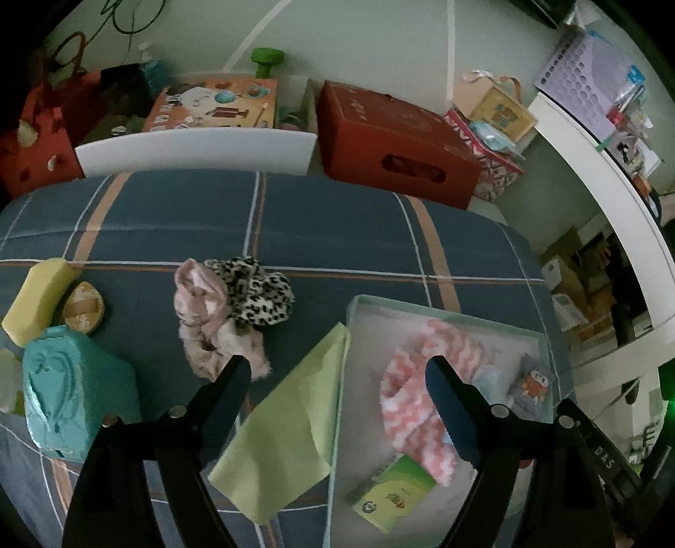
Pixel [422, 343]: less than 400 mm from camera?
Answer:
yes
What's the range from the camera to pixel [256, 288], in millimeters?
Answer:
From the look of it, pixel [256, 288] is 196 mm from the camera.
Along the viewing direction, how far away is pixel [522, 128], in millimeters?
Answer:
In camera coordinates, pixel [522, 128] has a depth of 484 mm.
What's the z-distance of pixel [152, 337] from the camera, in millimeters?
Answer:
Pixel [152, 337] has a depth from the camera of 185 mm.
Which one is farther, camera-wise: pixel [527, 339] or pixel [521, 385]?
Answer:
Given pixel [527, 339] and pixel [521, 385], the farther one from the lens is pixel [527, 339].
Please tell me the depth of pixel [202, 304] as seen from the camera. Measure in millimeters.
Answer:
Looking through the camera, pixel [202, 304] is about 173 mm away.
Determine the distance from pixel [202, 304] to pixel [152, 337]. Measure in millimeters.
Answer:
Pixel [202, 304] and pixel [152, 337] sit about 71 mm from each other.
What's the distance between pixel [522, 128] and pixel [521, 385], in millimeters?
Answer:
The real-world distance between pixel [522, 128] and pixel [521, 385] is approximately 692 mm.
